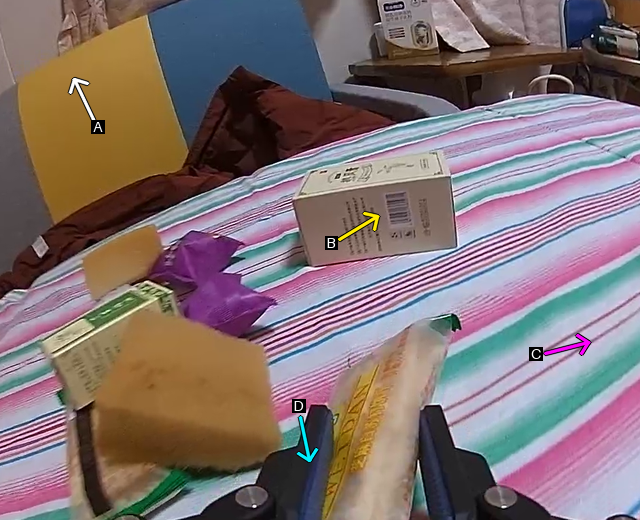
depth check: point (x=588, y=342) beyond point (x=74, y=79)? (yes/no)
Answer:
no
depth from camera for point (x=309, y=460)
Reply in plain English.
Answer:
The range from the camera to point (x=309, y=460) is 8.8 centimeters.
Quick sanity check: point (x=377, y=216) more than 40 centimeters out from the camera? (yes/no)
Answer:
no
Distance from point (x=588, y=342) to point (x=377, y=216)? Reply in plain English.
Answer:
A string stretched from point (x=377, y=216) to point (x=588, y=342) would measure 14.2 centimeters.
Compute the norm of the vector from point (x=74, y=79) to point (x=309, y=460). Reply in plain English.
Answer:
The straight-line distance between point (x=74, y=79) and point (x=309, y=460) is 107.6 centimeters.
